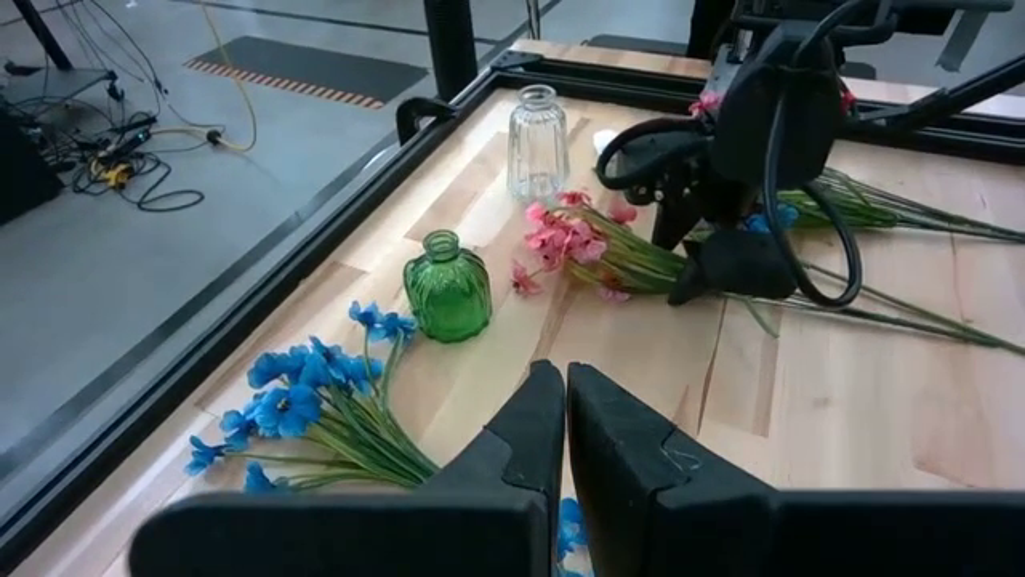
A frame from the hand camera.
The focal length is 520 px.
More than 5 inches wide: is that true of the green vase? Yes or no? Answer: No.
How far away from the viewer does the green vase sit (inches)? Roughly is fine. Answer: 15 inches.
